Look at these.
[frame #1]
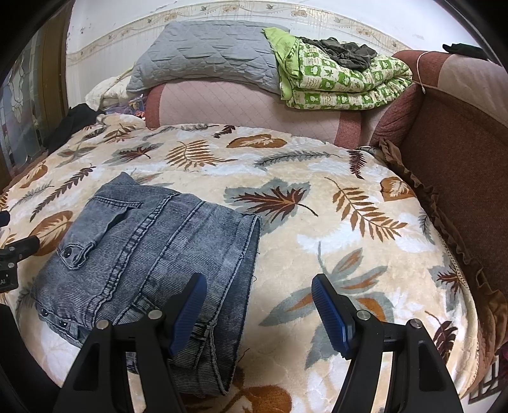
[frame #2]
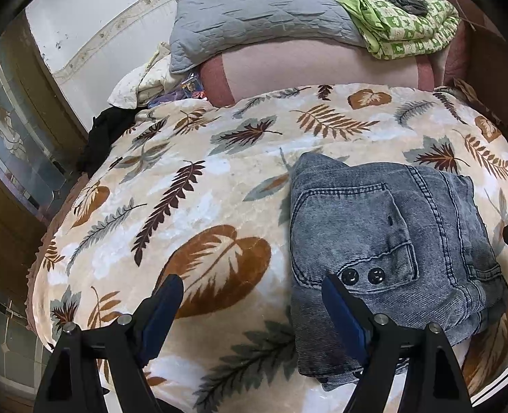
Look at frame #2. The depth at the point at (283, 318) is 174 mm.
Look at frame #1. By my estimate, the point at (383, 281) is 211 mm from the camera.
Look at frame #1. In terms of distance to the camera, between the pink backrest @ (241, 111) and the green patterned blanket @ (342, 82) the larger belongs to the pink backrest.
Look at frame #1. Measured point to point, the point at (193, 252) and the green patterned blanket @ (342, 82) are 556 mm apart.
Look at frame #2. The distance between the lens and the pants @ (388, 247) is 151 mm.
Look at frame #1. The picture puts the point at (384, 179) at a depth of 433 mm.
